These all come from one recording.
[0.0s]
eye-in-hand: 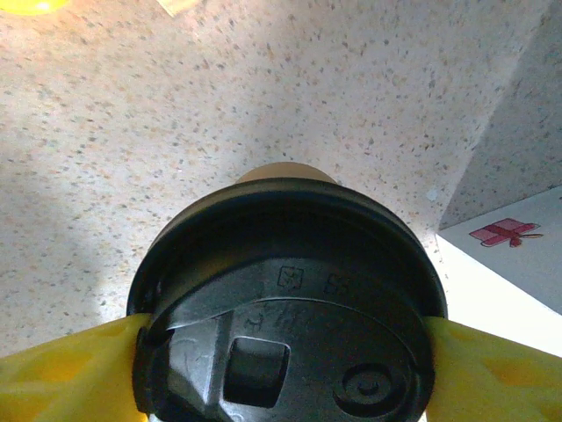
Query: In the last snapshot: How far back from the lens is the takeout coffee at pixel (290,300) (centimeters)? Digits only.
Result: 6.9
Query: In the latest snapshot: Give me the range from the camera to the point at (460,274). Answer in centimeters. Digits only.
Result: 21.8
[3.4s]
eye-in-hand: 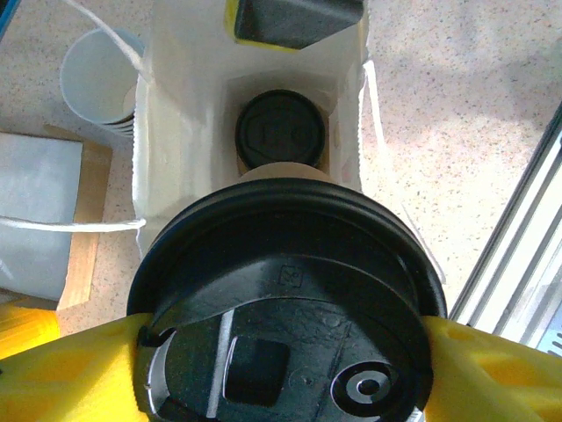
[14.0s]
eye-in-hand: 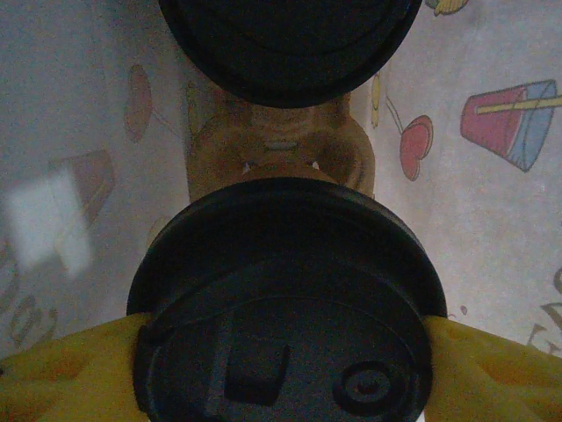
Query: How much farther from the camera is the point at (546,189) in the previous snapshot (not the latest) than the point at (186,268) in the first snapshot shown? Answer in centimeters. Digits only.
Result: 32.2
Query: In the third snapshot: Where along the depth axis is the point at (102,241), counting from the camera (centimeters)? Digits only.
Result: 10.8
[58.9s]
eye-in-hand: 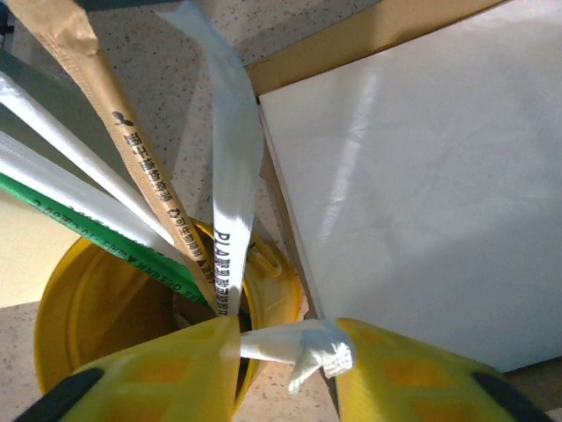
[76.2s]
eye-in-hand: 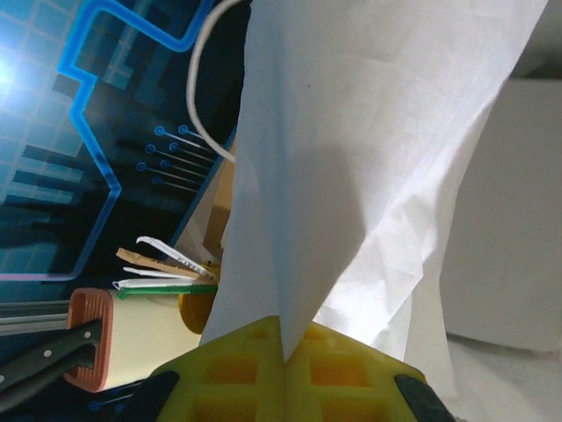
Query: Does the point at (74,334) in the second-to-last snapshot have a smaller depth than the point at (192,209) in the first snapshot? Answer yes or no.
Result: no
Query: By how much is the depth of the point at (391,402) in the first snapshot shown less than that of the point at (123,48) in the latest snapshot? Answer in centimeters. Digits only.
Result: 40.9
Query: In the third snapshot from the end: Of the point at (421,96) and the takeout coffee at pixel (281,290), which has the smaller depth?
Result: takeout coffee at pixel (281,290)
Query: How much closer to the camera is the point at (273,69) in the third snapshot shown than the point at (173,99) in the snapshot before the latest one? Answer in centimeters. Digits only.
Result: 16.0
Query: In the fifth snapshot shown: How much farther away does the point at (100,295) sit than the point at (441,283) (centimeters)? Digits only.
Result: 21.3
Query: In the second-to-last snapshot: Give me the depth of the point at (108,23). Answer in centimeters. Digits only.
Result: 29.5
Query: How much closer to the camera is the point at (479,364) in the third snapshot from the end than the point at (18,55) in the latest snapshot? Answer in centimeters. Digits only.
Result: 36.0
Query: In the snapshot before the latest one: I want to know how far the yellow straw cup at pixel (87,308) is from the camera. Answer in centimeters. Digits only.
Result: 15.8
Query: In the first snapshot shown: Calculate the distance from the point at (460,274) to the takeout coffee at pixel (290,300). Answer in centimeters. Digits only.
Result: 18.9
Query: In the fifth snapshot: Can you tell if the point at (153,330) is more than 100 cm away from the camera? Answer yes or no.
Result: no
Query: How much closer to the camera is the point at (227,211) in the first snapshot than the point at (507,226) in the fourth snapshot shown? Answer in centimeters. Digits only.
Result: 11.7
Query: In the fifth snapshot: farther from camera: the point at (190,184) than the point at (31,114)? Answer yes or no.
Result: yes
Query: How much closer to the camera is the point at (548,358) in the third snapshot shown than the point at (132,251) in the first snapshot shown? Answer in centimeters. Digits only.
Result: 16.6
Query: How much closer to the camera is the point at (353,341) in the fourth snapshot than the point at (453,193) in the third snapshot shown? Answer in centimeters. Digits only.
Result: 4.3
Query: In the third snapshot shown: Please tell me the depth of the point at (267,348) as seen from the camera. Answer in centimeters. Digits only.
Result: 7.3
